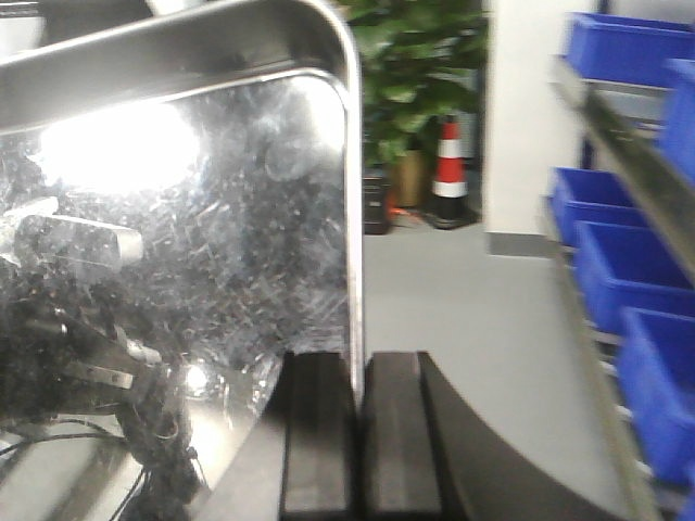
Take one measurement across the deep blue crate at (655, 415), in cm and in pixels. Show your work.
Real span ≈ 33.5 cm
Opposite edges: (655, 312), (655, 475)
Apparent span = 475 - 312 = 163 px
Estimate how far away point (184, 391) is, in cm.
16.2
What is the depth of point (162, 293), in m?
0.166
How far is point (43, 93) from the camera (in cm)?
17.2
